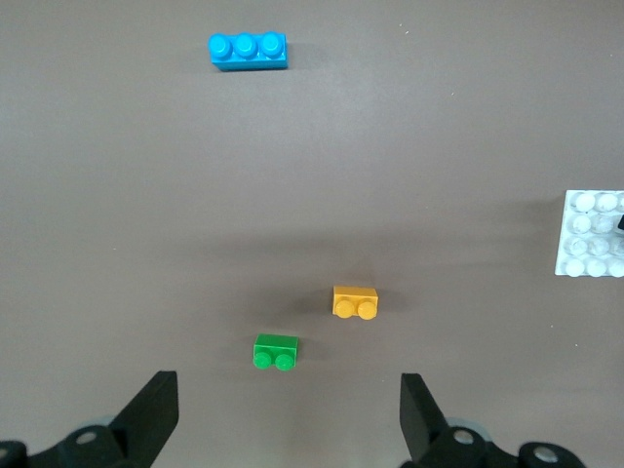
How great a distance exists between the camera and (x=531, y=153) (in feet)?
1.732

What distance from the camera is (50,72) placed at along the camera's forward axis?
0.504 m

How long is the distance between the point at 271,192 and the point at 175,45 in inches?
9.11

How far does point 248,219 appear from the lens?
0.547 metres

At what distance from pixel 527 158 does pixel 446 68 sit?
172 mm

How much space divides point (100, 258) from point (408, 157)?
473 millimetres

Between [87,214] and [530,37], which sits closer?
[530,37]

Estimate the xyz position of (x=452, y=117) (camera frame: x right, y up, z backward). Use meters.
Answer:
(0.189, 0.166, -0.517)

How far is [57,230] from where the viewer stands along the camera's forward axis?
1.807ft

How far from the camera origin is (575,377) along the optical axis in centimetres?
60.1

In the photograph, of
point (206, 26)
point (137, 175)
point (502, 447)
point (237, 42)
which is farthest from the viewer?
point (502, 447)

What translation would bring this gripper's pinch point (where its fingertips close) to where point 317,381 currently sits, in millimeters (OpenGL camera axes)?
(14, -167, -438)

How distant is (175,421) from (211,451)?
0.505 metres

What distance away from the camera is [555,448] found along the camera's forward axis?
0.106 metres

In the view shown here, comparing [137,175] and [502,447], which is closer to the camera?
[137,175]

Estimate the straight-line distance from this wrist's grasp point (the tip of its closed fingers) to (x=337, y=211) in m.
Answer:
0.396

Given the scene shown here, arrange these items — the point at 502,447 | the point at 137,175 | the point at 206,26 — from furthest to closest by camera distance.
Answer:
the point at 502,447 → the point at 137,175 → the point at 206,26

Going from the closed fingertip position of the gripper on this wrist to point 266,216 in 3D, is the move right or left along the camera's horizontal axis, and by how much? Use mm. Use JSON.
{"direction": "left", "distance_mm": 59}

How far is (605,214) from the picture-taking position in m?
0.531

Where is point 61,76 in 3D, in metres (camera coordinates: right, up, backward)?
(-0.341, 0.218, -0.505)

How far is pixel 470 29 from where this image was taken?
0.494m

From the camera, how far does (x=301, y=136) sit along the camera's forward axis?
0.523m

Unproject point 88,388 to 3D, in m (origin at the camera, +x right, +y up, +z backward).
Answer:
(-0.367, -0.244, -0.607)

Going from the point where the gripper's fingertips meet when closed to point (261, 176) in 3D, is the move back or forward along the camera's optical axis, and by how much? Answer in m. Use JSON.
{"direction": "forward", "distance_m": 0.370}

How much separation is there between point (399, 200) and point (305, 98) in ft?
0.630

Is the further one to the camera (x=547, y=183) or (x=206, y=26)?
(x=547, y=183)

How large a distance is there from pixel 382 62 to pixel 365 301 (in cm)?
32.5
